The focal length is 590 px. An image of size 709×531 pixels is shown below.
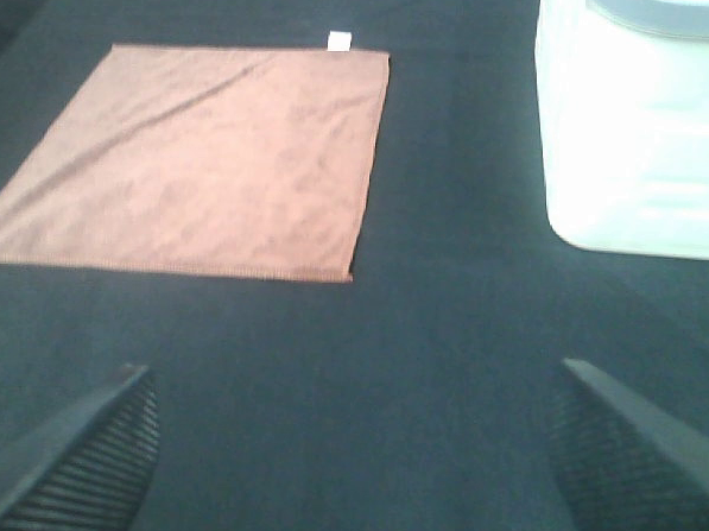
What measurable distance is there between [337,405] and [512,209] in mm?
218

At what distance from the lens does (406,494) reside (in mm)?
354

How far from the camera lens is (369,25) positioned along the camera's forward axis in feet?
2.163

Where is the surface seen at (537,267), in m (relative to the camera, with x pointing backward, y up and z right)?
(-0.449, -0.002, 0.137)

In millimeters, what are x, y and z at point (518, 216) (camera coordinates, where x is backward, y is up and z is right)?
(-480, 39, 132)

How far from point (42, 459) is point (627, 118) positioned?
365mm

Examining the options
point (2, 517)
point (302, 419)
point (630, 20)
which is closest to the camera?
point (2, 517)

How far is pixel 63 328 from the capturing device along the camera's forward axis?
438 millimetres

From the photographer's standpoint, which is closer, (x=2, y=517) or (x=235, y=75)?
(x=2, y=517)

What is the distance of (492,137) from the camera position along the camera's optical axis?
1.768 feet

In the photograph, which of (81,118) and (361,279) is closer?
(361,279)

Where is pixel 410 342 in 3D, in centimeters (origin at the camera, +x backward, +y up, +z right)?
(-41.5, -5.4, 3.9)

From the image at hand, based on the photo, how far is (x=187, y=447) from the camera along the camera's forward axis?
14.93 inches

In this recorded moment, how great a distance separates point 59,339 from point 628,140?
0.409 m

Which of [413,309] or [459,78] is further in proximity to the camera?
[459,78]

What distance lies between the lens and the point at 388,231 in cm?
47.9

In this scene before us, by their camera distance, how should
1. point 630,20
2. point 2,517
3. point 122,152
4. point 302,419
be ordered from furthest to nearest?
point 122,152, point 302,419, point 630,20, point 2,517

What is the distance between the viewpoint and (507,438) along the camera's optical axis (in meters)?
0.371

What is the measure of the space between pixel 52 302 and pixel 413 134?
1.094 feet

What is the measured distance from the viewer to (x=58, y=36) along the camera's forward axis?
2.219ft

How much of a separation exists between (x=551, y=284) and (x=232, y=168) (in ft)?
0.954

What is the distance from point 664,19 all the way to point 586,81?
6.8cm

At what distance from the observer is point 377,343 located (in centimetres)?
41.7
